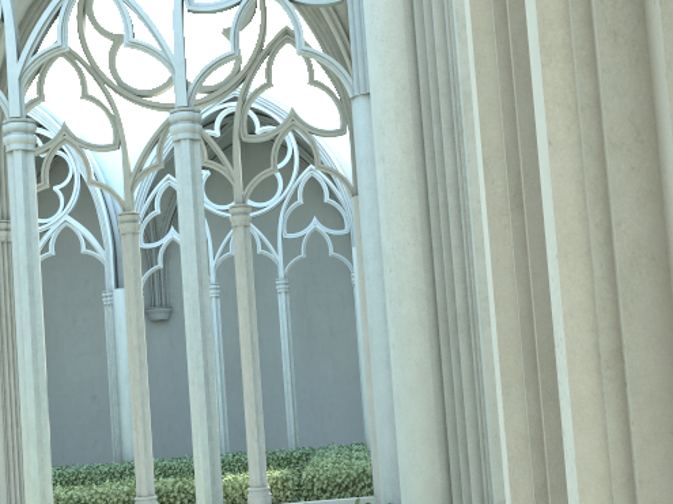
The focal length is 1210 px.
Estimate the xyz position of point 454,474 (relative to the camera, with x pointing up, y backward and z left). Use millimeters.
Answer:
(-847, -4529, -449)

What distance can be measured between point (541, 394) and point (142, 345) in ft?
42.5

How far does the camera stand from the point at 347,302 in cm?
2668

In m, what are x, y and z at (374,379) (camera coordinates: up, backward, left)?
(-0.99, -9.27, -0.30)

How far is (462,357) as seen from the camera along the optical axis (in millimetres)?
4488

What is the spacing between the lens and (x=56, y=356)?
87.4 ft

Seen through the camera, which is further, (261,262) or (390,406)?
(261,262)

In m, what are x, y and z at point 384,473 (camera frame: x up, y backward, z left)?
(-1.70, -9.16, -0.36)

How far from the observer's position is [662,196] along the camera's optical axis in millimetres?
876

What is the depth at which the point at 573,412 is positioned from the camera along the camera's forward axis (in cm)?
89

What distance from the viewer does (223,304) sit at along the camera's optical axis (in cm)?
2670

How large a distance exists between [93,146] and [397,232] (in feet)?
33.3

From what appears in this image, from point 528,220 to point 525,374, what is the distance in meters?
0.17

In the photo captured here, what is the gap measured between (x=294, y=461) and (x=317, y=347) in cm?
574

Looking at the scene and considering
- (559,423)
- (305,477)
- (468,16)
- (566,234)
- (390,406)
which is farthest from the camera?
(305,477)

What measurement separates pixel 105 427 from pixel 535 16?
86.3 feet

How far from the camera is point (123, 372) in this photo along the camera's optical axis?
22074 millimetres

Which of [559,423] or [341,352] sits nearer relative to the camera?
[559,423]

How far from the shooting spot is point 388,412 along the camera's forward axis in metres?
9.17

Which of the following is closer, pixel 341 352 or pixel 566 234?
pixel 566 234

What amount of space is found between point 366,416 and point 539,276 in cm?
1727

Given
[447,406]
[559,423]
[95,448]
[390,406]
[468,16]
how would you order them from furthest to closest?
[95,448]
[390,406]
[447,406]
[468,16]
[559,423]

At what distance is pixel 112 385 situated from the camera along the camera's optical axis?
22339 mm
